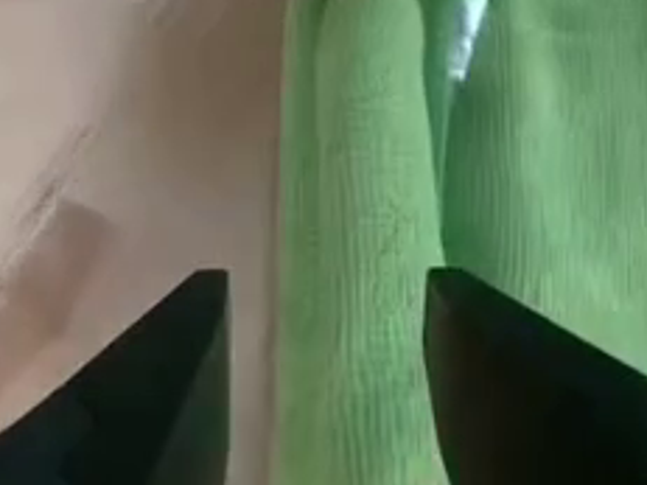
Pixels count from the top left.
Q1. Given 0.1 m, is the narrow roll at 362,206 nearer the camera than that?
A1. nope

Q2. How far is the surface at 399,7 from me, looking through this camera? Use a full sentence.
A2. The surface at 399,7 has a depth from the camera of 0.195 m.

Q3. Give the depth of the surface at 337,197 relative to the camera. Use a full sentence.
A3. The surface at 337,197 has a depth from the camera of 0.186 m.

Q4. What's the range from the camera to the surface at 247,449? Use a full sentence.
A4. The image puts the surface at 247,449 at a depth of 0.176 m.

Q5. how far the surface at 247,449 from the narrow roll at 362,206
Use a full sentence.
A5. The surface at 247,449 and the narrow roll at 362,206 sit about 0.052 m from each other.

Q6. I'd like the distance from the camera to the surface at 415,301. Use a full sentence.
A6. The surface at 415,301 appears at a camera distance of 0.181 m.

